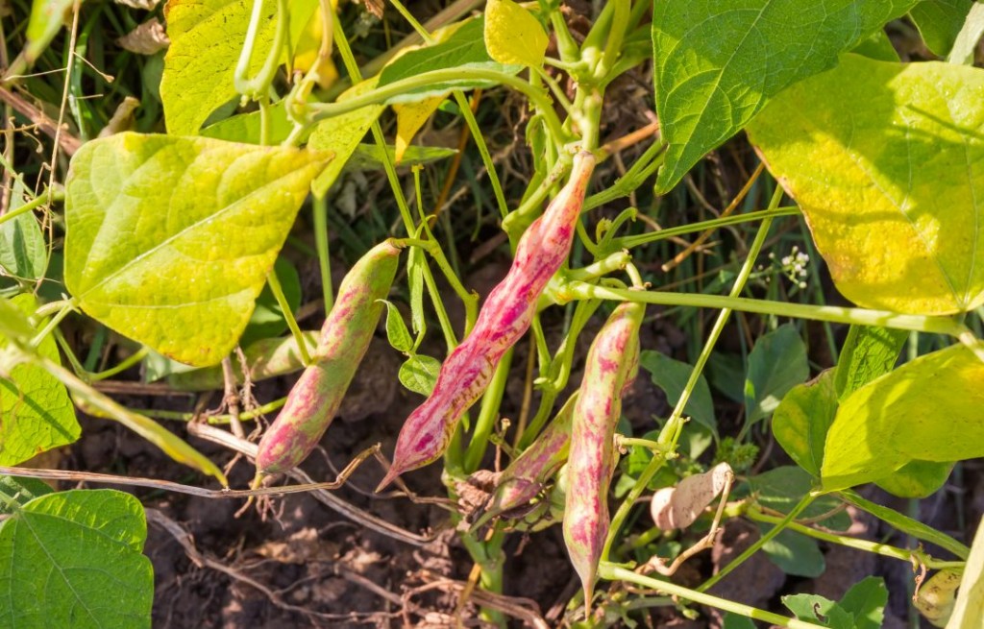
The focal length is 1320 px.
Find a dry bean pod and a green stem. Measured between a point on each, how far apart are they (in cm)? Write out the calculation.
Dry bean pod: at (494, 328), depth ≈ 43.4 cm
Green stem: at (774, 308), depth ≈ 42.2 cm
Gap across the image ≈ 9.0 cm
Depth gap = 43.4 − 42.2 = 1.2 cm
Total distance = √(gap across the image² + depth gap²) = √(9.0² + 1.2²) = 9.1 cm
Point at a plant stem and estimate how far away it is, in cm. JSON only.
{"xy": [690, 386], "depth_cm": 49.2}
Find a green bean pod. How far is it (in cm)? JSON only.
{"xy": [331, 362], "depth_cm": 48.3}
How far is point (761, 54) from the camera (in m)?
0.42
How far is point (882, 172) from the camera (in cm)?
43.1
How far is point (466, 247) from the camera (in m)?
0.65
